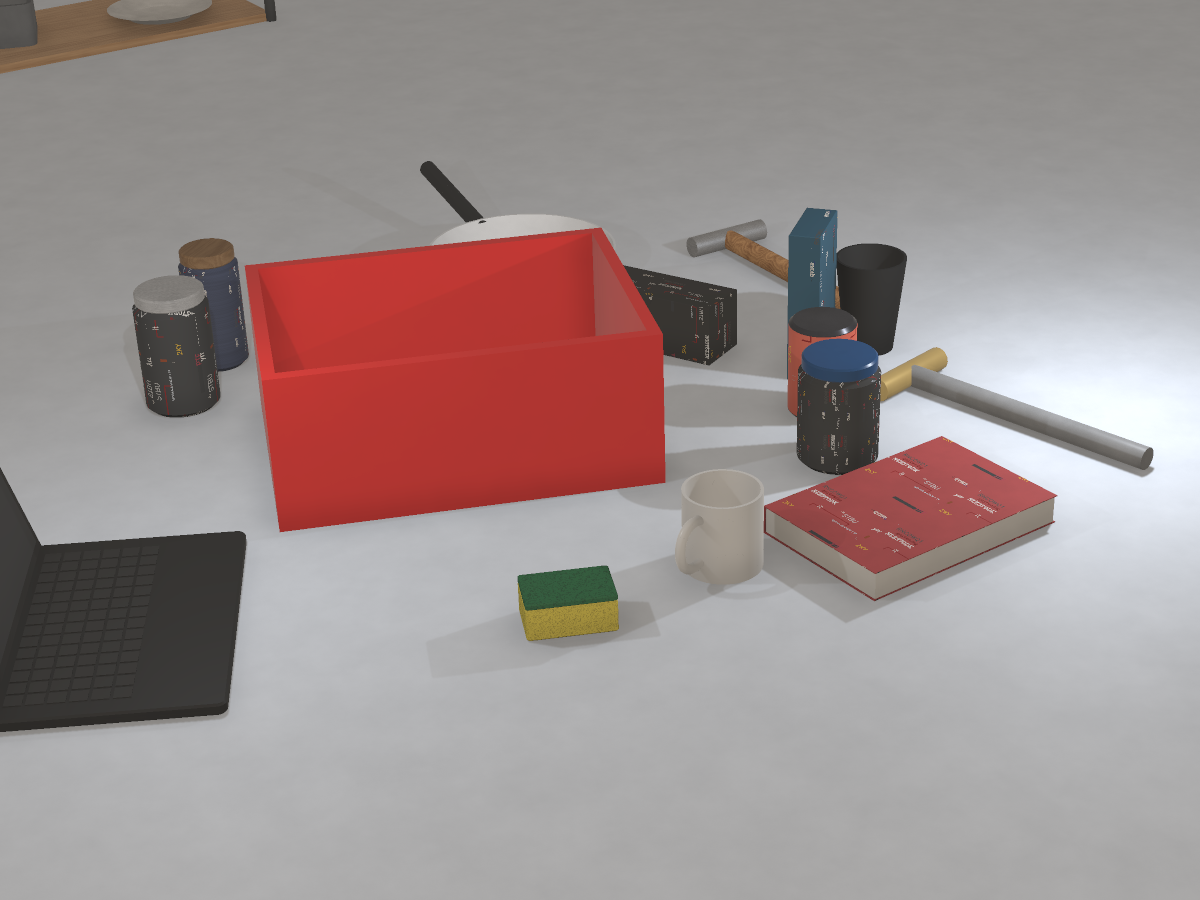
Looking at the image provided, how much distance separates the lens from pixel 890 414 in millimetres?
2267

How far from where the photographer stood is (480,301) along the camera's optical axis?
2321mm

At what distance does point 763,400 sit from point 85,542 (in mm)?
756

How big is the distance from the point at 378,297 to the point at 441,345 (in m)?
0.094

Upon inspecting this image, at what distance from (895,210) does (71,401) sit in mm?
1136

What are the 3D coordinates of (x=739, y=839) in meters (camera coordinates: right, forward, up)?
(0.110, 1.623, -0.307)

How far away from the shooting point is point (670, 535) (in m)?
2.047

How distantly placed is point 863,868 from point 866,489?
0.550m

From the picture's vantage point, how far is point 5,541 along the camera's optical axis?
1.951m

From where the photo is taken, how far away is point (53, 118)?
128.75 inches

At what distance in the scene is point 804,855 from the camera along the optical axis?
63.13 inches

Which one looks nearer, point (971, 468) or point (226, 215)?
point (971, 468)

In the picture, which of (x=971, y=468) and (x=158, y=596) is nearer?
(x=158, y=596)

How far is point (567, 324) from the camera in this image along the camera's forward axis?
2357mm

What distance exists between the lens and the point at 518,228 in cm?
271.2

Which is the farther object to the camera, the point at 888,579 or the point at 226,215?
the point at 226,215

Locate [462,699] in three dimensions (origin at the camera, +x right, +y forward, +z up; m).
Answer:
(-0.121, 1.806, -0.219)
